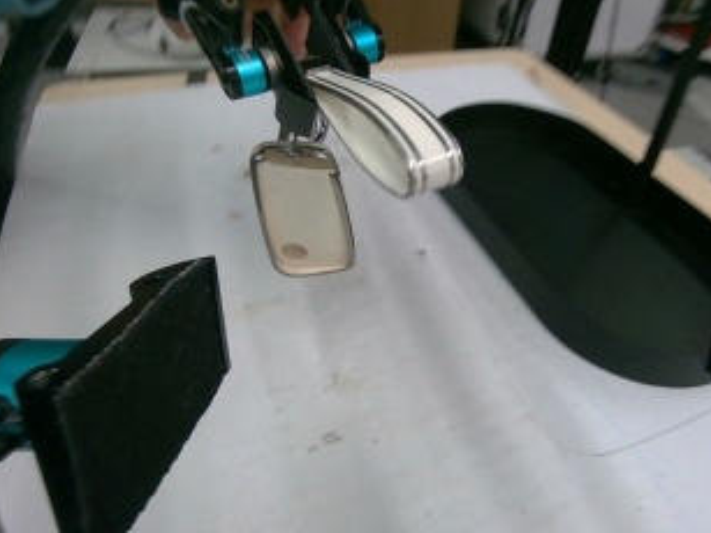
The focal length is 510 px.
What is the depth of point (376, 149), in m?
0.14
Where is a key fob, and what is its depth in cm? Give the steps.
Position in the image: (302, 209)
Edge pixels: (258, 214), (344, 199)
Size in the image = √((344 - 258)² + (214 - 199)²) = 87 px
Physical size ≈ 3.8 cm
Depth = focal length × physical size / size in the image = 510 × 3.8 / 87 = 22.3 cm
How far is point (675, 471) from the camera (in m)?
0.24
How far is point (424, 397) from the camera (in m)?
0.26
